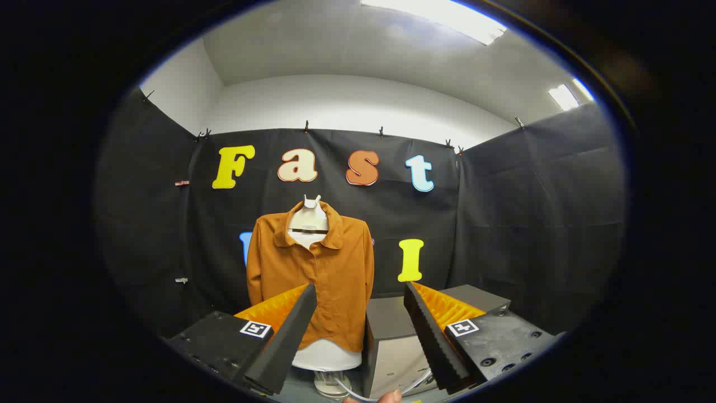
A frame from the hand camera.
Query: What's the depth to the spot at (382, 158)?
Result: 1105mm.
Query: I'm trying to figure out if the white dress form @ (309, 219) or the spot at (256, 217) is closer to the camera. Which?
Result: The white dress form @ (309, 219).
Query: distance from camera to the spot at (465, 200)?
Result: 1117mm.
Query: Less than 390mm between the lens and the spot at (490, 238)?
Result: No.
